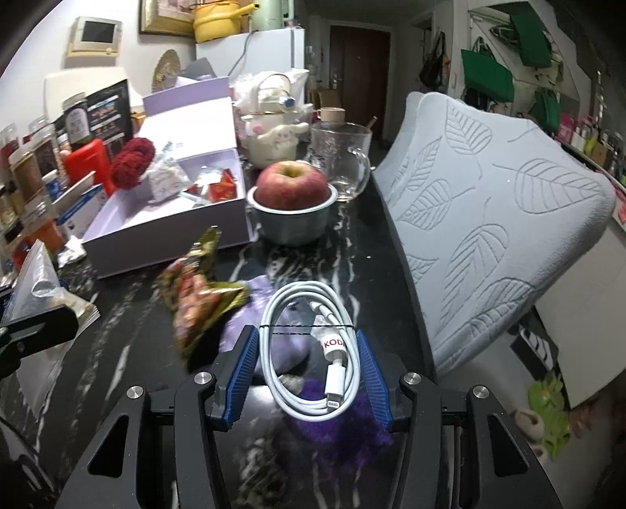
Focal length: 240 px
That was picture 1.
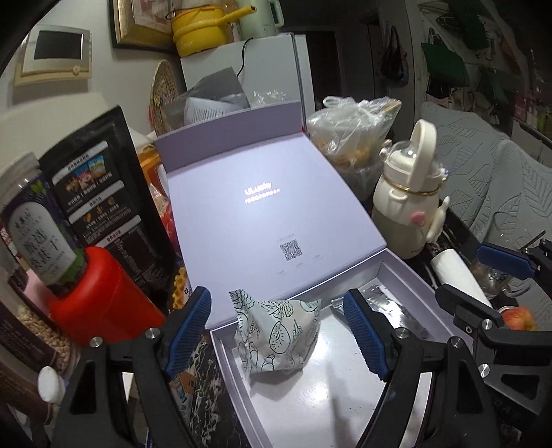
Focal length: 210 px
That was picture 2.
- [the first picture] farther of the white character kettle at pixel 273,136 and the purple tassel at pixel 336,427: The white character kettle.
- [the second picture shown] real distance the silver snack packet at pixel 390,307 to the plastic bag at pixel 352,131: 0.25 meters.
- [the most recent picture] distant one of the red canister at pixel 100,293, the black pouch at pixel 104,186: The black pouch.
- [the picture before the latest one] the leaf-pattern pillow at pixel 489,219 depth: 0.25 meters.
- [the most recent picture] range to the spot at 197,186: 0.26 meters.
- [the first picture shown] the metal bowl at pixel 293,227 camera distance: 0.24 meters.
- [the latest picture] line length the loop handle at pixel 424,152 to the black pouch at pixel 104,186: 0.35 meters.
